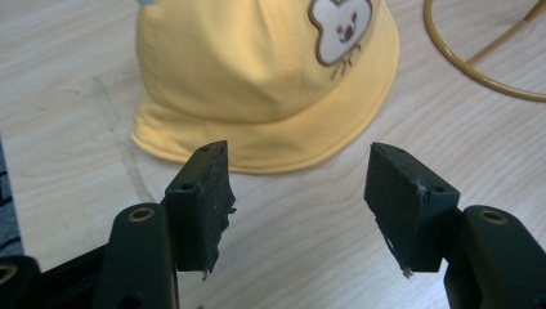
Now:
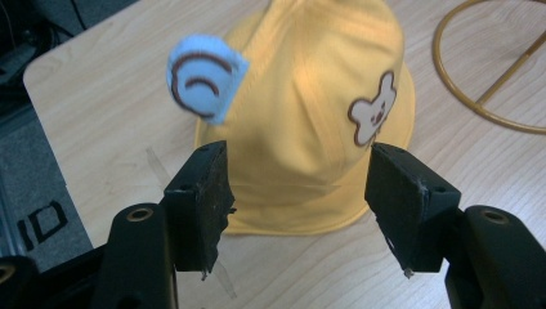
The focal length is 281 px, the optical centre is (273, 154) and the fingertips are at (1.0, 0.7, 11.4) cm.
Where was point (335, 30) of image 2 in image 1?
out of view
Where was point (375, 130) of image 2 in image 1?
[344, 52]
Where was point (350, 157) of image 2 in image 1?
[312, 78]
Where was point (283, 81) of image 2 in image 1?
out of view
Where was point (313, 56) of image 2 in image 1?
out of view
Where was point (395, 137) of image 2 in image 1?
[373, 84]
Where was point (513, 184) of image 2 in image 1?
[498, 149]
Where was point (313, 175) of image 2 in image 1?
[263, 87]
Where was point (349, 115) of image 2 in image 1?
[310, 13]
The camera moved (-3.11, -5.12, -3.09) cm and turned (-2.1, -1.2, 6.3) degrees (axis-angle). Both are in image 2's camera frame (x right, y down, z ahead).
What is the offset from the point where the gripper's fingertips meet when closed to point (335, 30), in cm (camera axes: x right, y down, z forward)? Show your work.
In image 1: out of view, so can't triangulate
Estimated depth ≈ 16.0 cm
Right of the camera ≈ 3.6 cm
Down from the camera ≈ -7.2 cm
Offset = (right, down, depth) − fingertips = (3.6, -7.2, 16.0) − (1.0, 0.7, 11.4) = (2.6, -7.9, 4.6) cm
Is that point where the fingertips would close? no
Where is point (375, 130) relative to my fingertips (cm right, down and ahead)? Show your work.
In image 1: (344, 52)
Lens distortion: small
Without the rotation = (344, 52) rotated by (2.1, 1.2, -6.3) degrees = (339, 32)
Parallax in y = 32 − 130 = -98 px
Pixels from centre = 32 − 154 = -122 px
Depth = (focal length × move down − pixels from centre × move ahead) ÷ parallax = (281 × (-5.12) − (-122) × (-3.09)) ÷ (-98) = (-1438.72 − 376.98) ÷ (-98) = -1815.7 ÷ (-98) = 18.5 cm
Right of the camera = (x − centre x) × depth ÷ focal length = (375 − 273) × 18.5 ÷ 281 = 6.7 cm
Down from the camera = (y − centre y) × depth ÷ focal length = (130 − 154) × 18.5 ÷ 281 = -1.6 cm
Offset = (right, down, depth) − fingertips = (6.7, -1.6, 18.5) − (1.0, 0.7, 11.4) = (5.7, -2.3, 7.1) cm
Is that point where the fingertips would close? no
